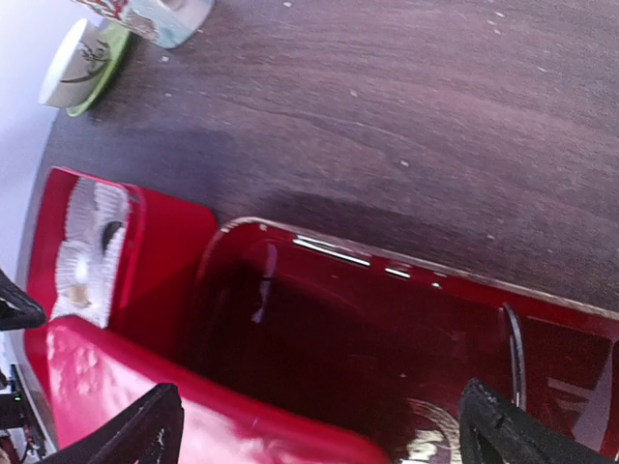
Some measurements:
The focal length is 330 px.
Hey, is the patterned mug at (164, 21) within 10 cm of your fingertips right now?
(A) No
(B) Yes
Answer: A
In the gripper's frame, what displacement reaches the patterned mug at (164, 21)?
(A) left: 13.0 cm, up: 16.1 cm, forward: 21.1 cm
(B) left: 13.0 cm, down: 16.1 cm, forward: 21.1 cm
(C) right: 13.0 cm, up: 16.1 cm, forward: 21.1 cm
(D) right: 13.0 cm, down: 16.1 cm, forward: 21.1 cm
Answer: A
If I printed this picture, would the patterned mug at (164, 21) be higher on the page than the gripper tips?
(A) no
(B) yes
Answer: B
